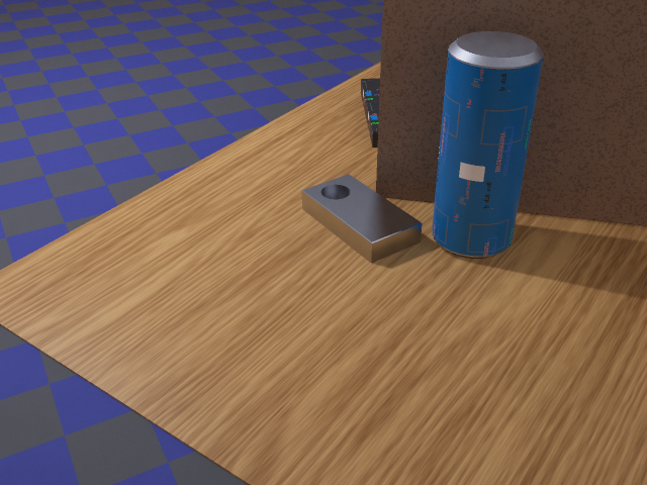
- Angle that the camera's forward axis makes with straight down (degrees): 56
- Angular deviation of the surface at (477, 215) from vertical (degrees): 0
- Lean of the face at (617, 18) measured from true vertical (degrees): 0
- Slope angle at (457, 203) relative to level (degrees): 90
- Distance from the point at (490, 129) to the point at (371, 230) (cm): 10.2
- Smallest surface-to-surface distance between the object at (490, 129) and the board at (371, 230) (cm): 0.8
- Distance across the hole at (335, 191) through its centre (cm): 2.1
